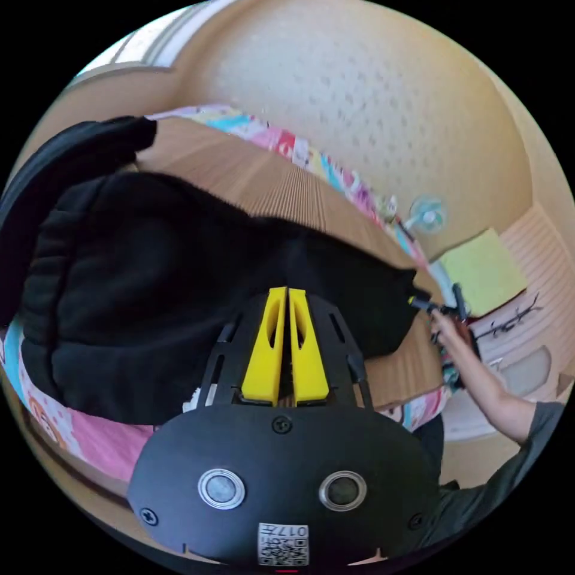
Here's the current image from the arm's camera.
camera-nearest of the spot at pixel (412, 380) and the spot at pixel (400, 179)	the spot at pixel (412, 380)
camera-nearest of the spot at pixel (262, 199) and the spot at pixel (387, 219)	the spot at pixel (262, 199)
camera-nearest of the spot at pixel (218, 175) and the spot at pixel (346, 151)	the spot at pixel (218, 175)
depth reading for the spot at pixel (241, 192)	348 millimeters
